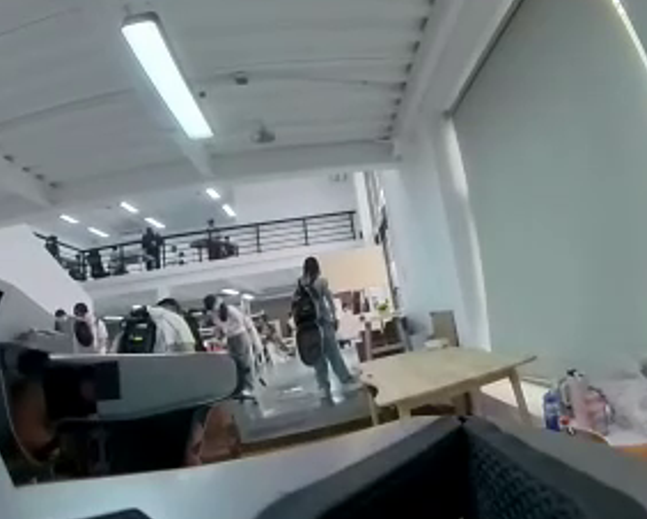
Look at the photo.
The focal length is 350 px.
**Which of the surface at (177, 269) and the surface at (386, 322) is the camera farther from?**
surface at (177, 269)

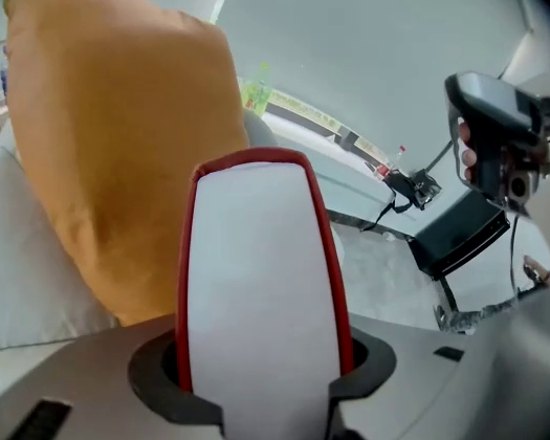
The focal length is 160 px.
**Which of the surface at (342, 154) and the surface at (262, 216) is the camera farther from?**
surface at (342, 154)

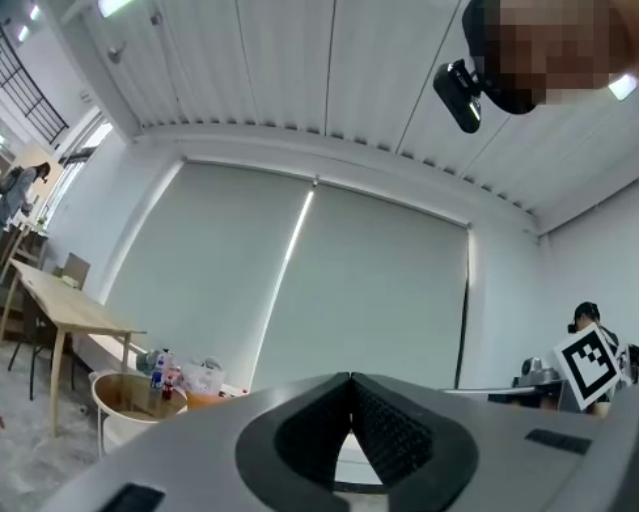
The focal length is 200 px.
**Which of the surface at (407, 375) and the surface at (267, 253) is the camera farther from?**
surface at (267, 253)

